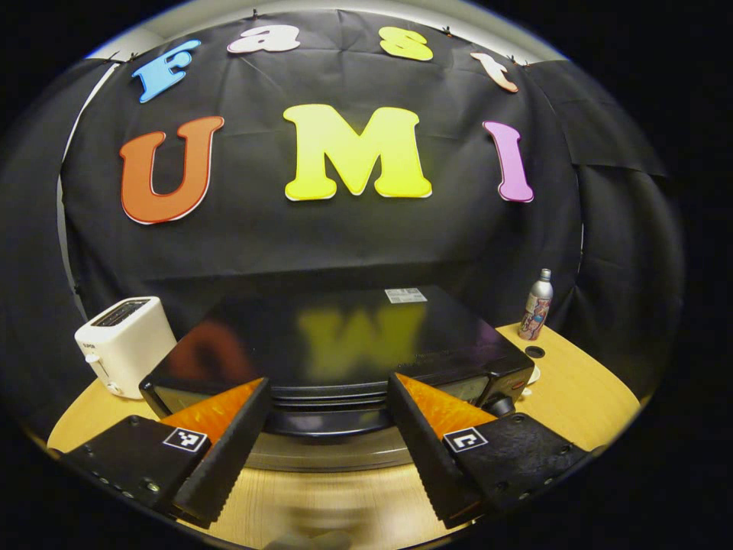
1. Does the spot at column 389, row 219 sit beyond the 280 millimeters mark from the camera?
yes
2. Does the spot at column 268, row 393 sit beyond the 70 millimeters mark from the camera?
yes
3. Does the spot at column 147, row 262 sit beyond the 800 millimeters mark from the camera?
no
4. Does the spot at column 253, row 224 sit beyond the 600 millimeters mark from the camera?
no
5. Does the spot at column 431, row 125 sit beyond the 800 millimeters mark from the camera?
no
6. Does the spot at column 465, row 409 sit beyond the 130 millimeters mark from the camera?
no
